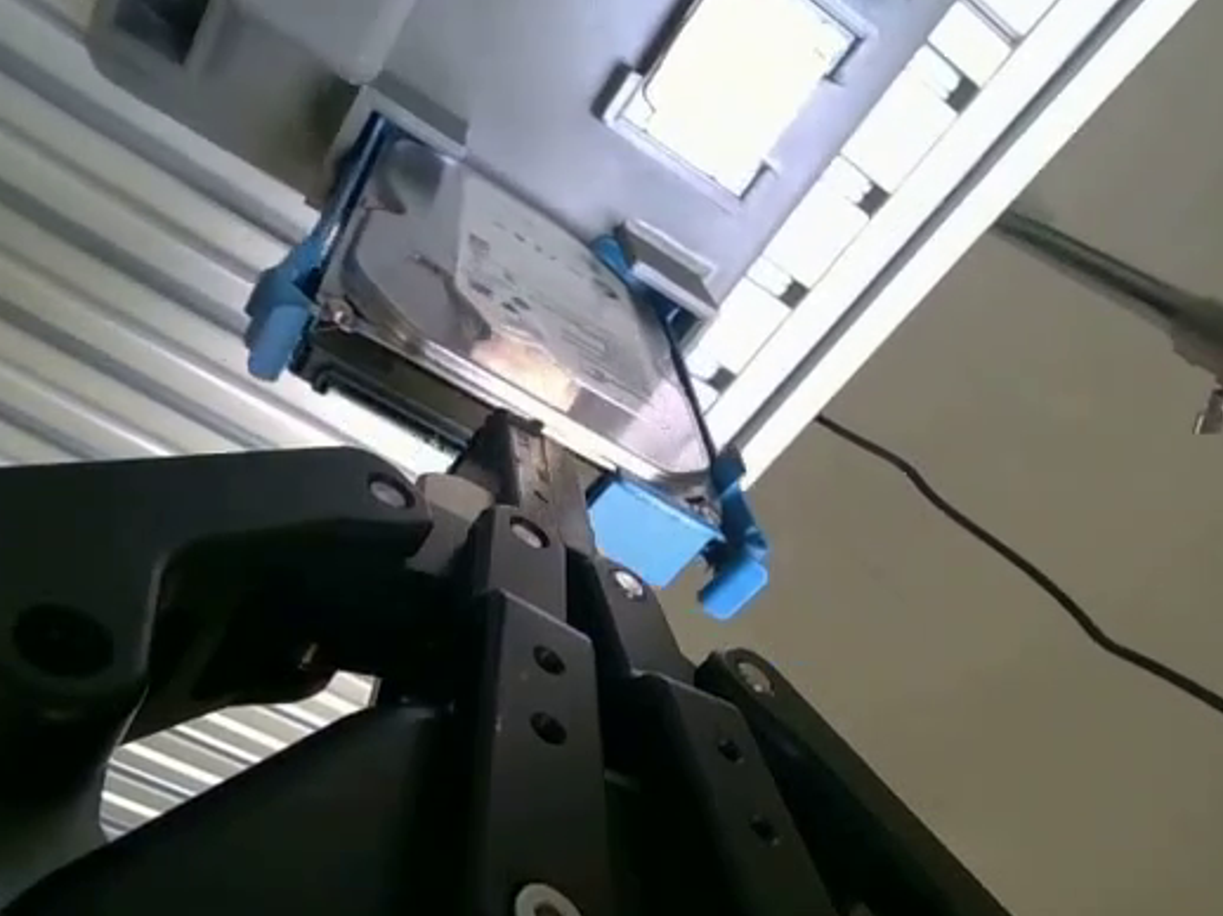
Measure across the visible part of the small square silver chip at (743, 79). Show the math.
Physical size ≈ 4.4 cm
Edge pixels: (675, 34), (797, 116)
Apparent size = sqrt((797 - 675)^2 + (116 - 34)^2) = 147 px
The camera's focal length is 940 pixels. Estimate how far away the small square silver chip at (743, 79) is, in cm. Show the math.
Distance from the camera = focal length * physical size / apparent size = 940 * 4.4 / 147 = 28.1 cm
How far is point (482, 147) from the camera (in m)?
0.30
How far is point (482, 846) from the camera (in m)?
0.07
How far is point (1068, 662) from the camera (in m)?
1.47
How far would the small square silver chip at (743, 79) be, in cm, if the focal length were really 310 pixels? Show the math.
Distance from the camera = focal length * physical size / apparent size = 310 * 4.4 / 147 = 9.3 cm
